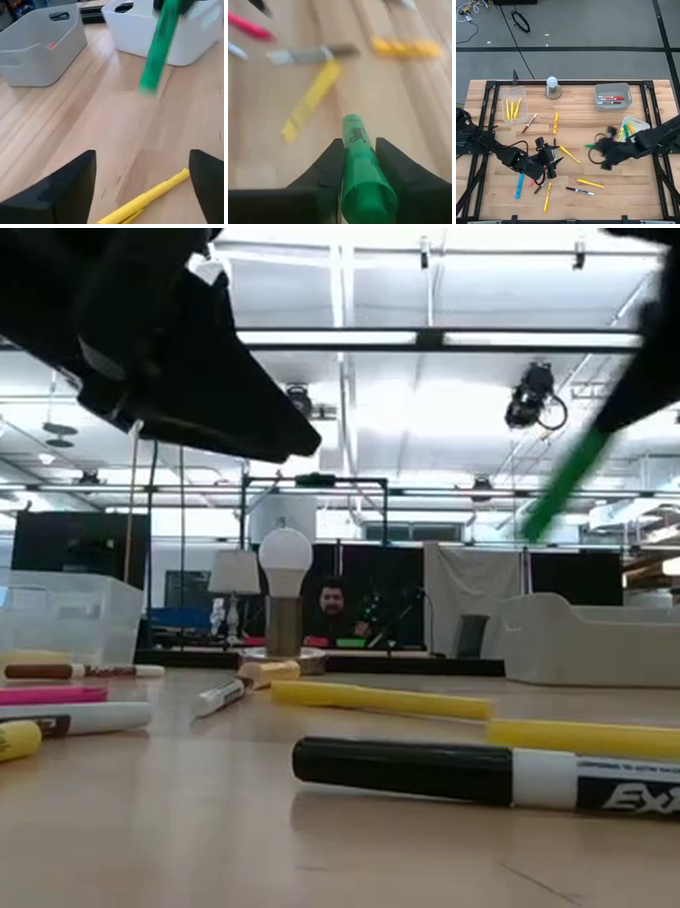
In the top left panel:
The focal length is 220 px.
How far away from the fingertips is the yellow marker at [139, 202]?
About 11.8 cm.
